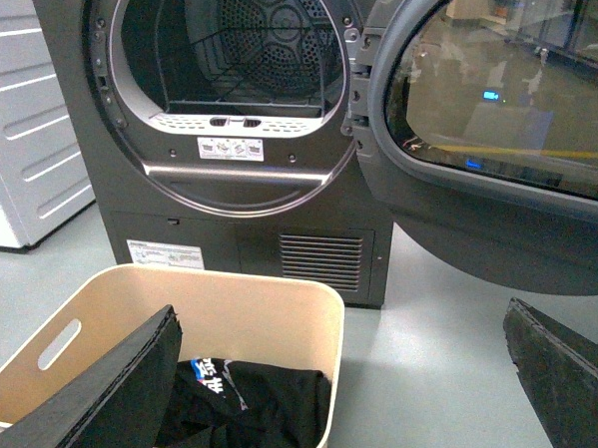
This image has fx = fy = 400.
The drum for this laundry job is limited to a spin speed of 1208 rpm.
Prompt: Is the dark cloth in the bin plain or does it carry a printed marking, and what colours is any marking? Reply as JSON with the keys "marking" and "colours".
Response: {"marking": "printed graphic", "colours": ["white", "blue"]}

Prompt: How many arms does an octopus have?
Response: Eight

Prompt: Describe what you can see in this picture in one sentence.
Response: A grey front-loading machine with its round door open stands behind a beige bin holding a black garment, with two dark gripper fingers at the lower edges of the view.

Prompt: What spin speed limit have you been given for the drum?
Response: 1208 rpm

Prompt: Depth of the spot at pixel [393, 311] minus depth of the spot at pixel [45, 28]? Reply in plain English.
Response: Along the depth axis, the spot at pixel [393, 311] lies beyond the spot at pixel [45, 28] by 208mm.

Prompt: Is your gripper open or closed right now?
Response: Open

